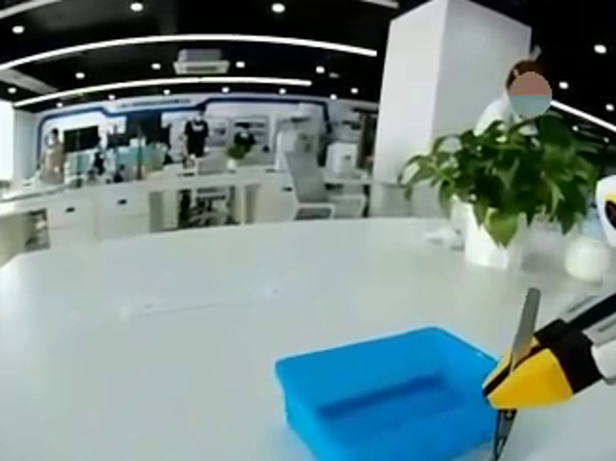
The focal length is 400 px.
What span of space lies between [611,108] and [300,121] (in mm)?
4123

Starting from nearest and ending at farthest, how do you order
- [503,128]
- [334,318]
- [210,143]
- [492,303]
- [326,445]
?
[326,445], [334,318], [492,303], [503,128], [210,143]

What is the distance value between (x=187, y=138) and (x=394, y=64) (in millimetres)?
2857

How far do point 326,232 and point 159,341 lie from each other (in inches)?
25.84

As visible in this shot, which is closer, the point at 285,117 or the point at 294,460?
the point at 294,460

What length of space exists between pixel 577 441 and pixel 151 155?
5.323m

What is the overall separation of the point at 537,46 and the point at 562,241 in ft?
11.123

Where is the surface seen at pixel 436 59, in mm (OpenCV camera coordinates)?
(929, -1433, 2919)

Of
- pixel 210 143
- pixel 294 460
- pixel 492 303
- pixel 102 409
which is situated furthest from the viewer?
pixel 210 143

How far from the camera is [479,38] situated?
2.915 metres

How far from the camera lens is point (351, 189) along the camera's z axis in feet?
10.499

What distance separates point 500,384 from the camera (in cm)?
19.3

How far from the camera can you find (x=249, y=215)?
3.034 m

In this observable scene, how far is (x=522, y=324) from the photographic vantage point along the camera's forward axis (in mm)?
198

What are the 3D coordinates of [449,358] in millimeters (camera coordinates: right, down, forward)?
(131, 120, 342)

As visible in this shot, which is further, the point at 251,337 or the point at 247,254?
the point at 247,254

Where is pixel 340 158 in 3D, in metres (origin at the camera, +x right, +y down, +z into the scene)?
(0.252, -0.609, 3.362)

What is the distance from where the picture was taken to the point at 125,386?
13.97 inches

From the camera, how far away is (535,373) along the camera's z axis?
0.581 feet

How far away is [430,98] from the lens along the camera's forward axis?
2956mm

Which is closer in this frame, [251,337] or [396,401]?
[396,401]

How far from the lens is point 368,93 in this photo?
17.316ft

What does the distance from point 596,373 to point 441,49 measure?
323.3 cm
